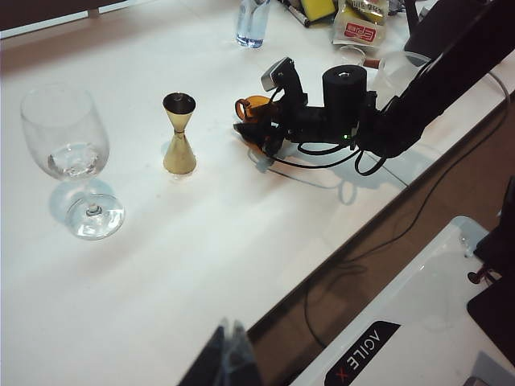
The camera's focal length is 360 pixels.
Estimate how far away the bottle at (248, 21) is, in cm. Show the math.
Actual size ≈ 6.0 cm
Edge pixels: (237, 20), (265, 24)
Size in the image = √((265 − 237)² + (24 − 20)²) = 28 px
Distance from the camera = focal length × actual size ÷ size in the image = 360 × 6.0 ÷ 28 = 77.1 cm
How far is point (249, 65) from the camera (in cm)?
77.8
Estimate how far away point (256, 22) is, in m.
0.77
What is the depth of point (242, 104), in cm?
63.6
